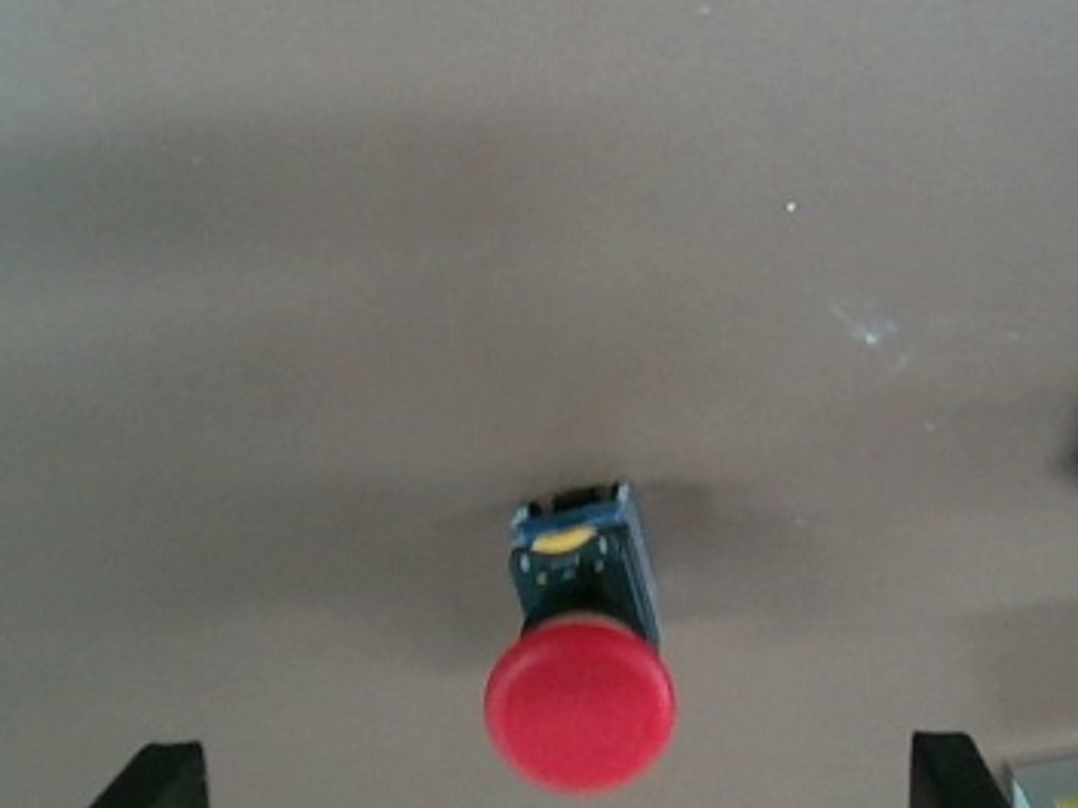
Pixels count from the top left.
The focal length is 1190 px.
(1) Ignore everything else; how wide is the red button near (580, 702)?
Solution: 38 millimetres.
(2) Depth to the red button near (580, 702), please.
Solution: 238 millimetres.
